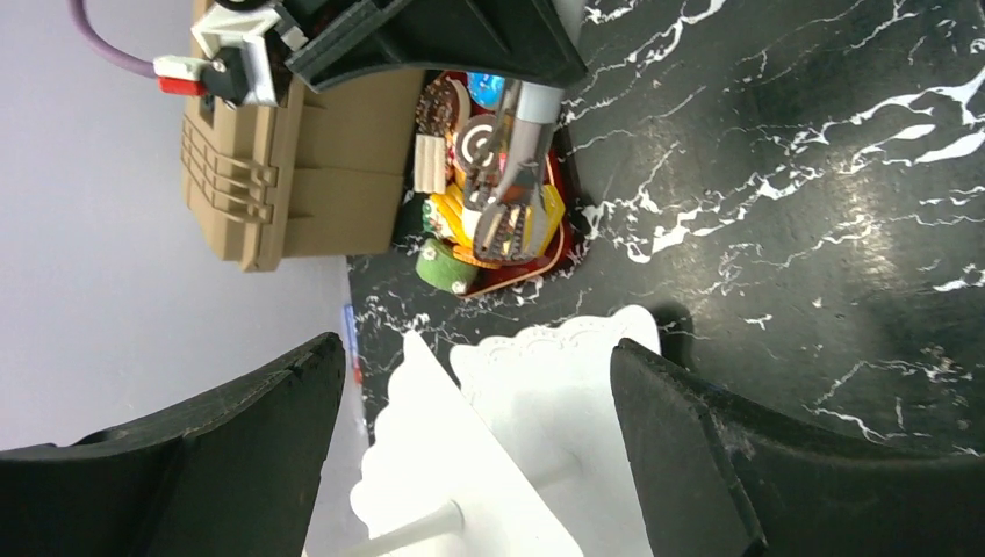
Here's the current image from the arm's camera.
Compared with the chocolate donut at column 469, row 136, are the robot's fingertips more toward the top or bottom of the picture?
bottom
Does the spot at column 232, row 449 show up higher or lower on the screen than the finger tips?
lower
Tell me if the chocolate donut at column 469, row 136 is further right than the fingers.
no
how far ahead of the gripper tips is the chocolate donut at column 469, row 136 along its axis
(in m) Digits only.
0.317
